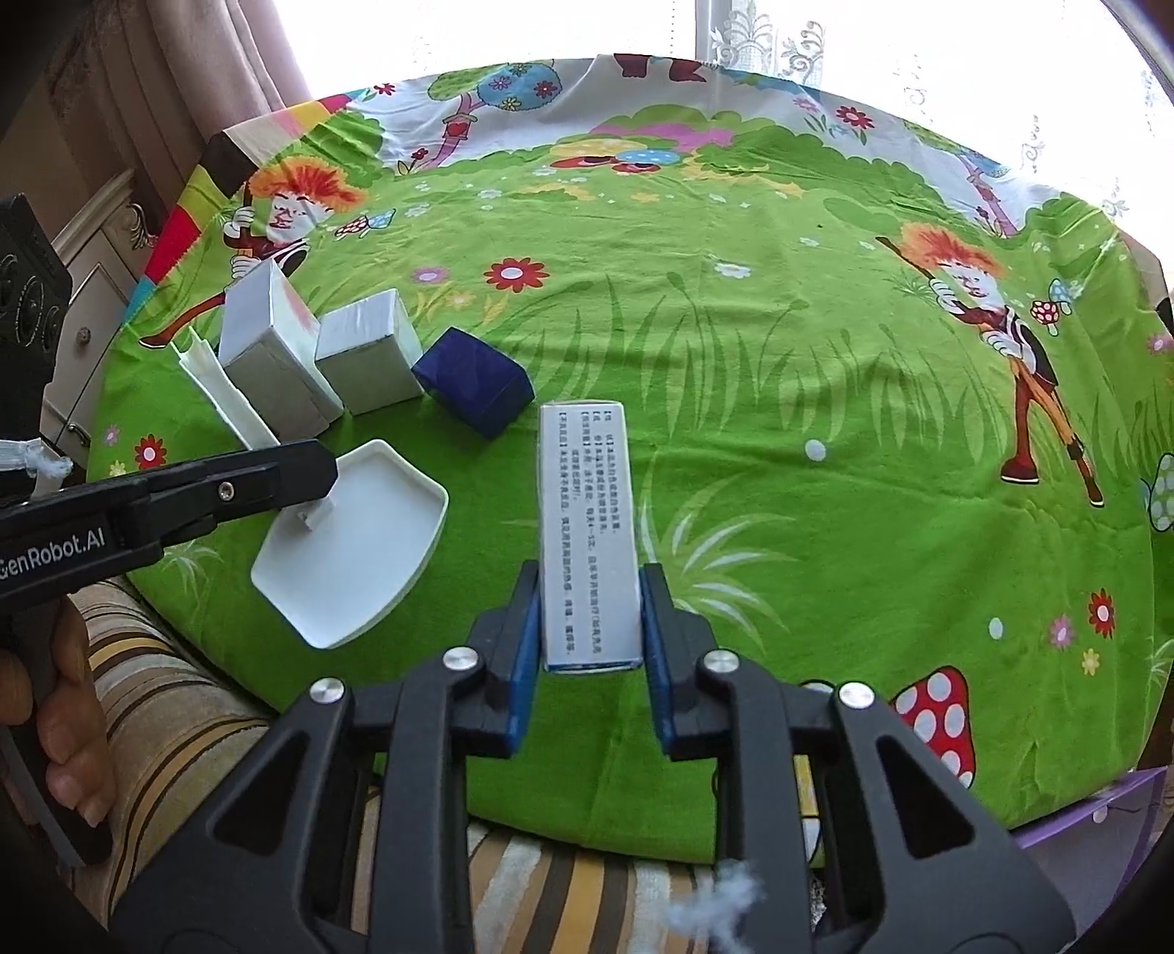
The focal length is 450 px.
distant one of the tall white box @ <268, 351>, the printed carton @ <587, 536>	the tall white box
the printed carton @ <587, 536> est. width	24 millimetres
